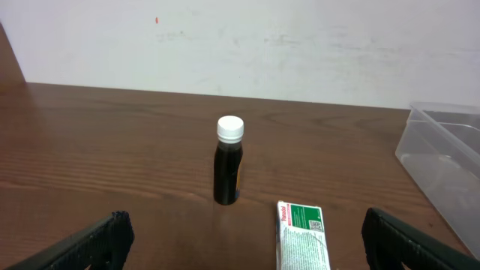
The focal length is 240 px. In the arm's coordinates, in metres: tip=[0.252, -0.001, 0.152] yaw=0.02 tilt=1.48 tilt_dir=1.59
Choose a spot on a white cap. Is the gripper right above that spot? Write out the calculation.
White cap: at (229, 127)
Going straight down, the gripper lands: below the picture
Gap right in the picture ~ -0.010 m
Gap up in the picture ~ 0.170 m
Picture right, in the arm's axes = (cos(yaw), sin(yaw)) = (cos(0.02), sin(0.02)) = (1.000, 0.020)
Picture up, in the arm's axes = (-sin(yaw), cos(yaw)) = (-0.020, 1.000)
Move = gap right * picture right + gap up * picture up = -0.010 * (1.000, 0.020) + 0.170 * (-0.020, 1.000) = (-0.013, 0.170) m
Target = tip + move = (0.252, -0.001) + (-0.013, 0.170) = (0.239, 0.169) m
Length of the move = sqrt((-0.013)**2 + 0.170**2) = 0.170 m
Lined up (within 0.02 m)? 0.170 >= 0.02, so no
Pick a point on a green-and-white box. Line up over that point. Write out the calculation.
Green-and-white box: at (302, 253)
Going straight down, the gripper lands: below the picture
Gap right in the picture ~ 0.070 m
Gap up in the picture ~ 0.076 m
Picture right, in the arm's axes = (cos(yaw), sin(yaw)) = (cos(0.02), sin(0.02)) = (1.000, 0.020)
Picture up, in the arm's axes = (-sin(yaw), cos(yaw)) = (-0.020, 1.000)
Move = gap right * picture right + gap up * picture up = 0.070 * (1.000, 0.020) + 0.076 * (-0.020, 1.000) = (0.068, 0.077) m
Target = tip + move = (0.252, -0.001) + (0.068, 0.077) = (0.320, 0.076) m
Length of the move = sqrt(0.068**2 + 0.077**2) = 0.103 m
Already lined up (within 0.02 m)? 0.103 >= 0.02, so no
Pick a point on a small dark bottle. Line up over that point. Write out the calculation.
Small dark bottle: at (229, 153)
Going straight down, the gripper lands: below the picture
Gap right in the picture ~ -0.008 m
Gap up in the picture ~ 0.164 m
Picture right, in the arm's axes = (cos(yaw), sin(yaw)) = (cos(0.02), sin(0.02)) = (1.000, 0.020)
Picture up, in the arm's axes = (-sin(yaw), cos(yaw)) = (-0.020, 1.000)
Move = gap right * picture right + gap up * picture up = -0.008 * (1.000, 0.020) + 0.164 * (-0.020, 1.000) = (-0.011, 0.164) m
Target = tip + move = (0.252, -0.001) + (-0.011, 0.164) = (0.241, 0.163) m
Length of the move = sqrt((-0.011)**2 + 0.164**2) = 0.164 m
Already lined up (within 0.02 m)? 0.164 >= 0.02, so no
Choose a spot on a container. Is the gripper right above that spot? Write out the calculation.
Container: at (437, 153)
Going straight down, the gripper lands: below the picture
Gap right in the picture ~ 0.284 m
Gap up in the picture ~ 0.214 m
Picture right, in the arm's axes = (cos(yaw), sin(yaw)) = (cos(0.02), sin(0.02)) = (1.000, 0.020)
Picture up, in the arm's axes = (-sin(yaw), cos(yaw)) = (-0.020, 1.000)
Move = gap right * picture right + gap up * picture up = 0.284 * (1.000, 0.020) + 0.214 * (-0.020, 1.000) = (0.280, 0.220) m
Target = tip + move = (0.252, -0.001) + (0.280, 0.220) = (0.532, 0.219) m
Length of the move = sqrt(0.280**2 + 0.220**2) = 0.356 m
Lined up (within 0.02 m)? 0.356 >= 0.02, so no
